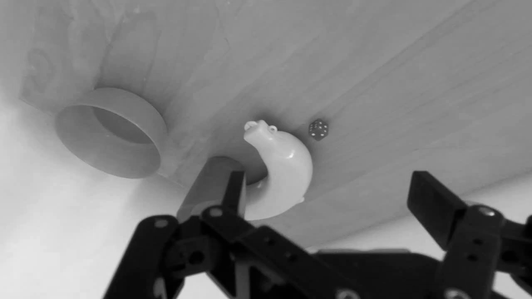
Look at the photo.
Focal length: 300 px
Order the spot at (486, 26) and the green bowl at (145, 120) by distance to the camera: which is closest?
the spot at (486, 26)
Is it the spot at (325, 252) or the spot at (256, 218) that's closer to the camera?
the spot at (325, 252)
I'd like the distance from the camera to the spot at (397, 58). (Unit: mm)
264mm
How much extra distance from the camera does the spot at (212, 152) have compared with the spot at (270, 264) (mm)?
322mm
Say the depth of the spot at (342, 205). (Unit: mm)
448mm
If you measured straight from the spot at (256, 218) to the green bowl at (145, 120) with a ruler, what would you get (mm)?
201mm
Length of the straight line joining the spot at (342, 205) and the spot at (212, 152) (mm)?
204mm
